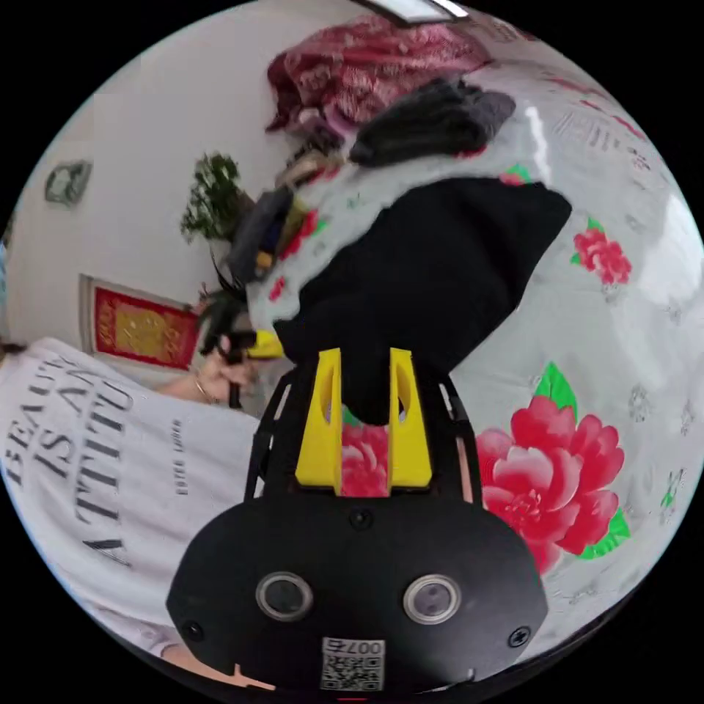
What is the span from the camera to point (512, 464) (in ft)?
0.539

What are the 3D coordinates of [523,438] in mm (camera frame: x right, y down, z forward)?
(187, 83, 165)

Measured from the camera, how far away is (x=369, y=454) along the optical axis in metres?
0.295

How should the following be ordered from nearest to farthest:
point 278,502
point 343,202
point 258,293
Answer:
point 278,502 < point 343,202 < point 258,293

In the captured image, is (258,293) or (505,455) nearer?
(505,455)

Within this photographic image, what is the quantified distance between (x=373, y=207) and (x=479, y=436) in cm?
52.0

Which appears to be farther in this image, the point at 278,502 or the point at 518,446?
the point at 518,446

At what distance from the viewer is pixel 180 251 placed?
105.3cm

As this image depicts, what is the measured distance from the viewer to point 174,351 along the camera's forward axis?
5.227 ft

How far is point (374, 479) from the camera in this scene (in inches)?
10.95

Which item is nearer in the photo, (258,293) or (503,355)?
(503,355)

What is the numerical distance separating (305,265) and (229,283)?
3.440 ft

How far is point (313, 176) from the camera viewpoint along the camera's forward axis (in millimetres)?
756

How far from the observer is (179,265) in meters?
1.109

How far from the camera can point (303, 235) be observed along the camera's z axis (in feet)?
2.019

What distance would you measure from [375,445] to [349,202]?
2.023 feet

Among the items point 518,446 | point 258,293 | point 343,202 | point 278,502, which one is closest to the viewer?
point 278,502

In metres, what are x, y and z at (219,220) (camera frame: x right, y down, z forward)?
(-0.660, -0.718, 0.788)

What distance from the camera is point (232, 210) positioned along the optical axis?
30.93 inches

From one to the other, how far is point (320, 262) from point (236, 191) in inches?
30.44

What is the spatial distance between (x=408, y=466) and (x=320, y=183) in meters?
1.015

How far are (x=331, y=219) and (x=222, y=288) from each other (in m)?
1.212

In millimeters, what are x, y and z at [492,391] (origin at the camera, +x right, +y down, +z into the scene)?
(162, 35, 199)
